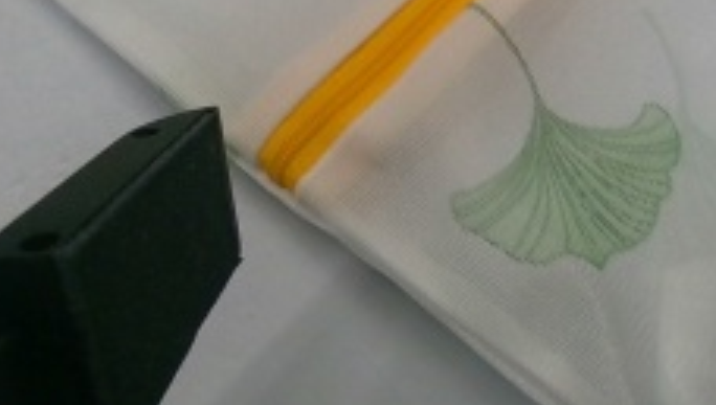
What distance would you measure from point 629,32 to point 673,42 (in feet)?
0.03

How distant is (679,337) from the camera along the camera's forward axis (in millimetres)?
124

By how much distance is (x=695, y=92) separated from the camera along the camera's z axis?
0.14 meters

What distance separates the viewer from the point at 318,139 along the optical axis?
0.464 feet

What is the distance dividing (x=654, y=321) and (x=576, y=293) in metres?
0.02

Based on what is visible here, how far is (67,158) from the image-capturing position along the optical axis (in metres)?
0.15

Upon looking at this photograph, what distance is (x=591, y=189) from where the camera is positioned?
137mm

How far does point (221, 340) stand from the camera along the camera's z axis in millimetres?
135

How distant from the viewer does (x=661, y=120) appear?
0.14 m

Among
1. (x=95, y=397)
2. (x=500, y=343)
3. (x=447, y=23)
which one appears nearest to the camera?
(x=95, y=397)

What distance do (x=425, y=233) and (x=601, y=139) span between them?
0.142 feet

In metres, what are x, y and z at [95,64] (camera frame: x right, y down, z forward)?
(-0.058, -0.031, 0.162)

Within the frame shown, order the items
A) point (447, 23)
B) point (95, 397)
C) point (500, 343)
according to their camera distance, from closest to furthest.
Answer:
point (95, 397) → point (500, 343) → point (447, 23)

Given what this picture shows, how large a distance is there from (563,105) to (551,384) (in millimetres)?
60

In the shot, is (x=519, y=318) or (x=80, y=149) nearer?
(x=519, y=318)

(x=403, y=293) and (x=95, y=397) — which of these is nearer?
(x=95, y=397)

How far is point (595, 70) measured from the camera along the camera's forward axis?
14.7 centimetres

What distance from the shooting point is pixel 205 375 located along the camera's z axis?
0.13 m

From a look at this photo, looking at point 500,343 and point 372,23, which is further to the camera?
point 372,23

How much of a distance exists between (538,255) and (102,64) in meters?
0.11

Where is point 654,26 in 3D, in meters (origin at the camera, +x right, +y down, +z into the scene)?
(0.069, -0.041, 0.149)

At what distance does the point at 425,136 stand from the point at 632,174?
4.5 centimetres

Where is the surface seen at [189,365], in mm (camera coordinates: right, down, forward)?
(-30, 30, 134)
